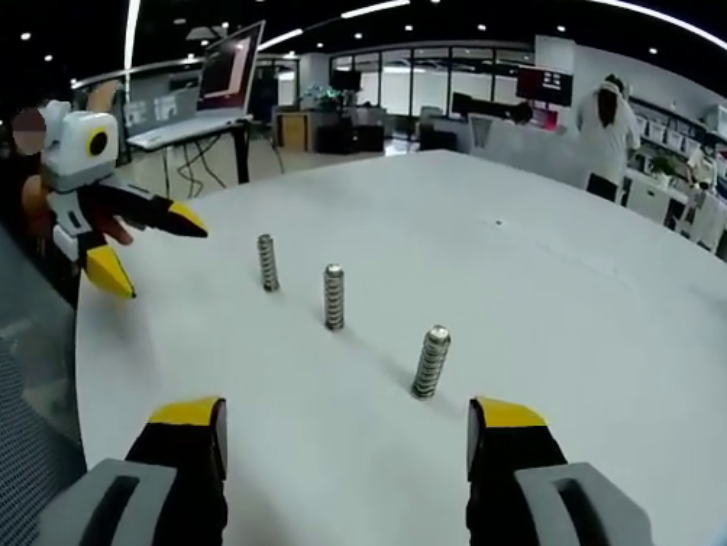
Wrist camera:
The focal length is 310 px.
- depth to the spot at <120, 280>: 15.9 cm
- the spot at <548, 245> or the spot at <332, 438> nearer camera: The spot at <332, 438>
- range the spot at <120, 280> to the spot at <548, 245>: 52.8 cm
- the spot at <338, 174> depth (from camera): 72.4 cm
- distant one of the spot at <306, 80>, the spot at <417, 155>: The spot at <306, 80>
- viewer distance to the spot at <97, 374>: 17.8 cm
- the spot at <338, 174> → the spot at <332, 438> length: 65.3 cm
